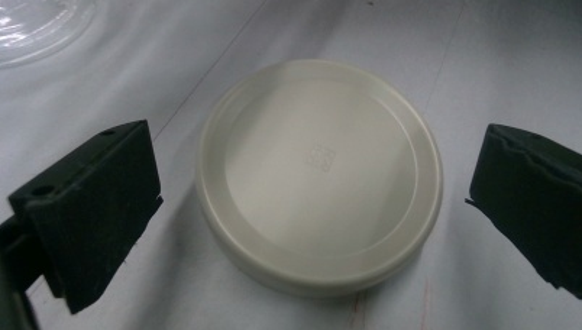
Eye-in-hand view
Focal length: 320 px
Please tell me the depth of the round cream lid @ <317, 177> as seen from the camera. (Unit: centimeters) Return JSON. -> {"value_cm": 10.4}
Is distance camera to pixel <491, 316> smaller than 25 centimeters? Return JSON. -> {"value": true}
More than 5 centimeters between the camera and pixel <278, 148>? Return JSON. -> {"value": true}
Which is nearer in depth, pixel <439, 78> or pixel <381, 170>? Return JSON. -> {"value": "pixel <381, 170>"}
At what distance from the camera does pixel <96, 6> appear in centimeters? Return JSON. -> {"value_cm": 15.1}
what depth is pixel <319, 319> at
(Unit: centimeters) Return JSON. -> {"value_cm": 10.2}
